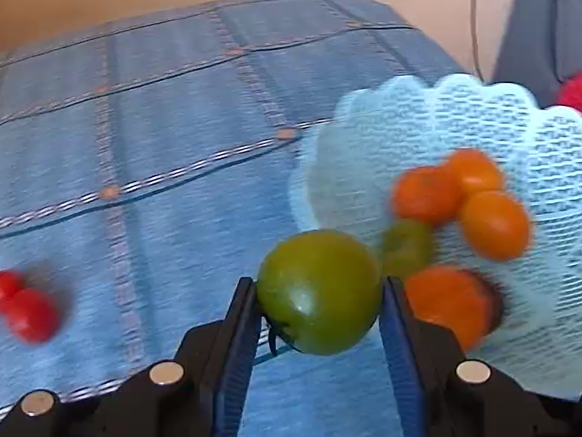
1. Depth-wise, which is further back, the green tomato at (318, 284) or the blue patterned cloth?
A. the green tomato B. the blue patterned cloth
B.
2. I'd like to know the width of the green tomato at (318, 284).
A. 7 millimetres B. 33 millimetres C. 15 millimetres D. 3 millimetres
B.
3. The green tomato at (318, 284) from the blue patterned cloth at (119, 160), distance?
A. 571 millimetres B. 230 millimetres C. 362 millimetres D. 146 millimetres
B.
